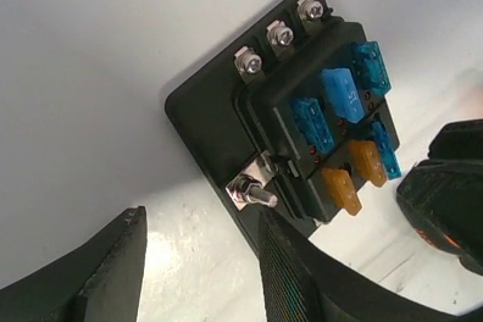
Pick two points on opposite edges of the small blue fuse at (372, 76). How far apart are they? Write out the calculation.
True span ≈ 1.9 cm
Opposite edges: (362, 43), (378, 95)
Span in pixels = √((378 - 362)² + (95 - 43)²) = 54 px
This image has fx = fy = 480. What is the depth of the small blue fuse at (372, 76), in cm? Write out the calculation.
Depth = focal length × true span / span in pixels = 480 × 1.9 / 54 = 16.9 cm
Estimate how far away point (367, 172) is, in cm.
16.8
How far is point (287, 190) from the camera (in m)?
0.172
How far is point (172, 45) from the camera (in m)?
0.146
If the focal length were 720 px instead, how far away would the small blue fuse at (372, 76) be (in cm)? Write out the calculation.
Depth = focal length × true span / span in pixels = 720 × 1.9 / 54 = 25.3 cm
